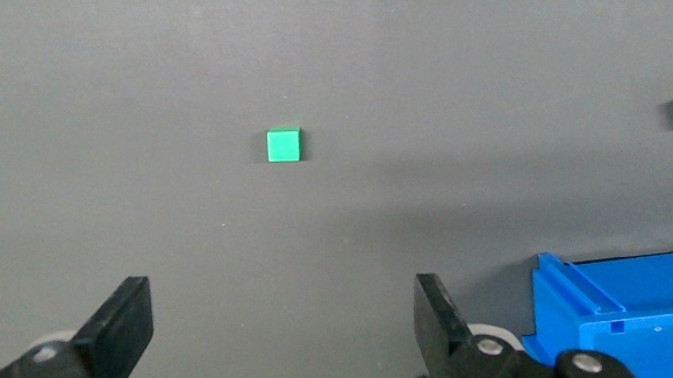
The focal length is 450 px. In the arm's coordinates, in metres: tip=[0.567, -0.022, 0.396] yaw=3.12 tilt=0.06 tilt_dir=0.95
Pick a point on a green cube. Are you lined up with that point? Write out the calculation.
Green cube: pixel (284, 141)
Spot straight below the gripper: (316, 140)
Gap right in the picture ≈ -0.039 m
Gap up in the picture ≈ 0.001 m
Picture right, in the arm's axes = (cos(yaw), sin(yaw)) = (cos(3.12), sin(3.12)) = (-1.000, 0.022)
Picture up, in the arm's axes = (-sin(yaw), cos(yaw)) = (-0.022, -1.000)
Move = gap right × picture right + gap up × picture up = -0.039 × (-1.000, 0.022) + 0.001 × (-0.022, -1.000) = (0.039, -0.002) m
Goal = tip + move = (0.567, -0.022) + (0.039, -0.002) = (0.606, -0.024) m
Distance to move = √(0.039² + (-0.002)²) = 0.039 m
Lined up (within 0.02 m)? 0.039 ≥ 0.02, so no
